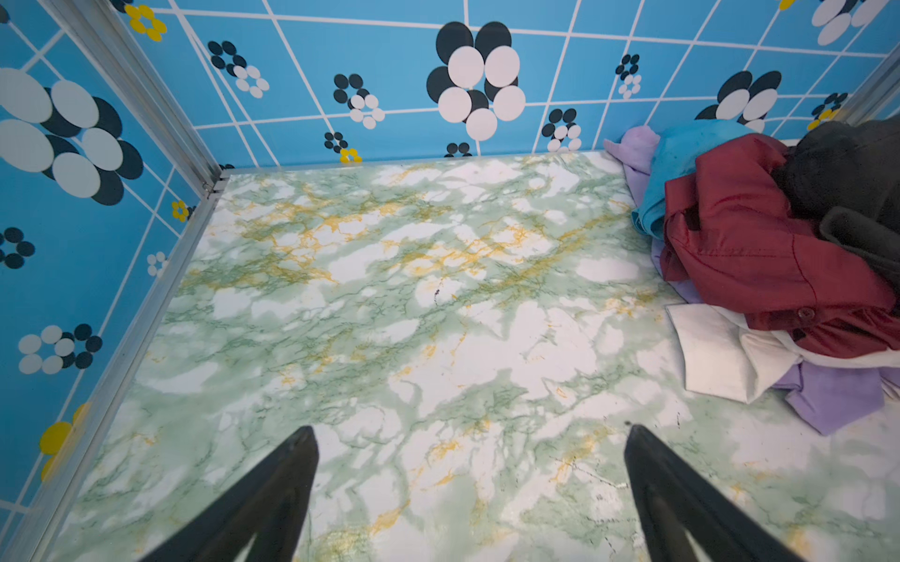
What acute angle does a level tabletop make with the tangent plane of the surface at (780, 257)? 28 degrees.
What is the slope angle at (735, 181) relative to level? 20 degrees.
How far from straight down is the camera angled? 34 degrees.
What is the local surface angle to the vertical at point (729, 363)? 72 degrees.
